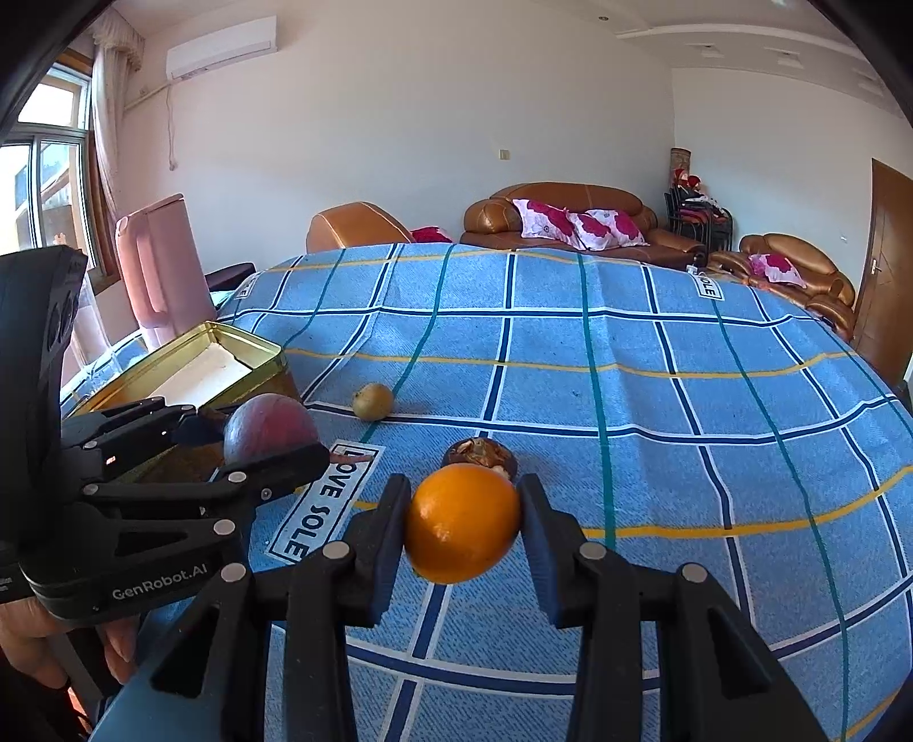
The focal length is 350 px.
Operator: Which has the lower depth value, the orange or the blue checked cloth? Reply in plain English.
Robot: The orange sits closer.
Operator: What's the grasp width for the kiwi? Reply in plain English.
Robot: 29 mm wide.
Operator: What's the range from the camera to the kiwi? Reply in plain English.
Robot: It's 233 mm away.
